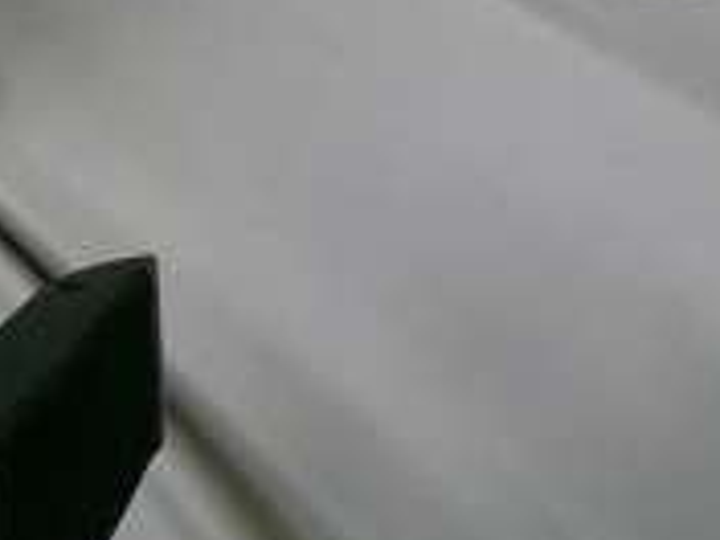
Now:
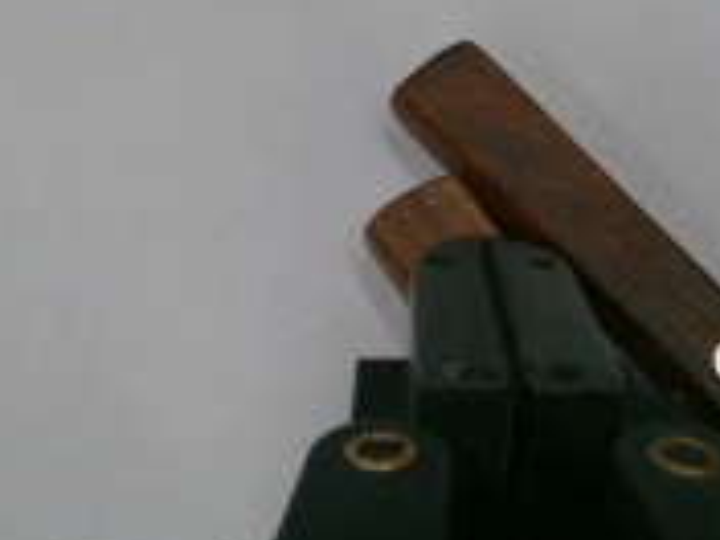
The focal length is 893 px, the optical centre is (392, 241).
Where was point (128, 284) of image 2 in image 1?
out of view
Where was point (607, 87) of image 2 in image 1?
[388, 348]
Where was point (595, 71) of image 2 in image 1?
[376, 335]
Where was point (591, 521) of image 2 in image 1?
on the gripper
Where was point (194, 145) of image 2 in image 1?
hidden
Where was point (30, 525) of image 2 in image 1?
out of view
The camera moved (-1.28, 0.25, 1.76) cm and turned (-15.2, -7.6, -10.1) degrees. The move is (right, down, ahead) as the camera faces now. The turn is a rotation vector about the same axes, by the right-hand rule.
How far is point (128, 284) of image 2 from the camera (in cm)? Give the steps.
Same point in image 1: out of view, so can't triangulate
Depth by eye ≈ 13.0 cm
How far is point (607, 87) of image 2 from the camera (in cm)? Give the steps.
Same point in image 1: (388, 348)
Lens distortion: small
Corrected for the turn = (388, 348) rotated by (15.2, 7.6, 10.1) degrees = (509, 119)
Shift in x = 509 - 607 = -98 px
Pixels from centre = 509 - 392 = 117 px
Depth = (focal length · move right - pixels from centre · move ahead) / shift = (893 · (-1.28) - 117 · 1.76) / (-98) = (-1143.04 - 205.92) / (-98) = -1348.96 / (-98) = 13.8 cm
